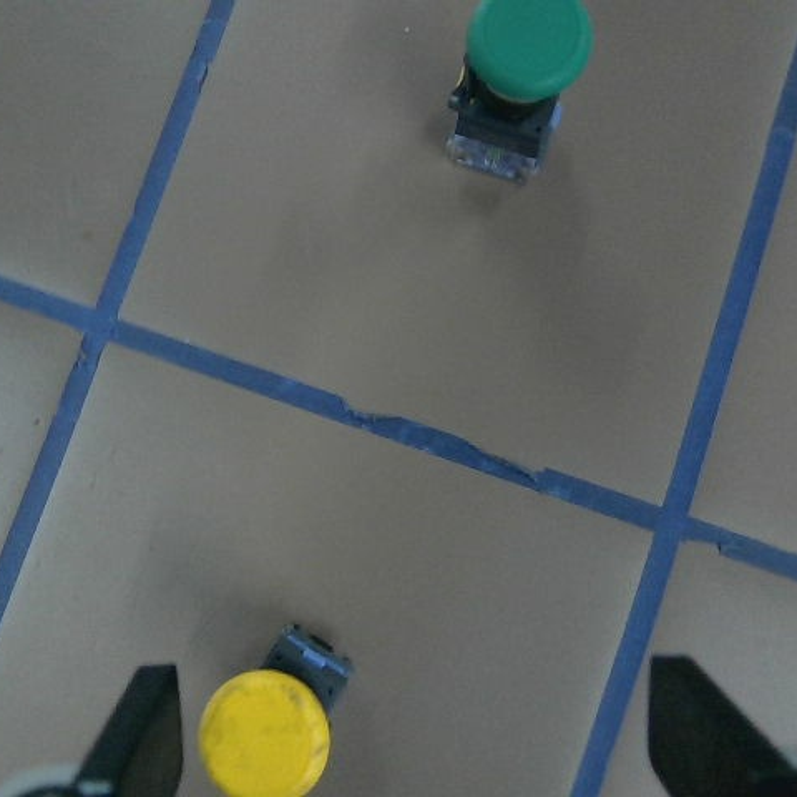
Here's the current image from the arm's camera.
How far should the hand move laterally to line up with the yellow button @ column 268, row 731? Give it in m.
0.036 m left
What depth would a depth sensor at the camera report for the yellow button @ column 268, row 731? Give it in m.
approx. 0.221 m
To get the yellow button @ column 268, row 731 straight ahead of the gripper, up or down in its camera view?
down
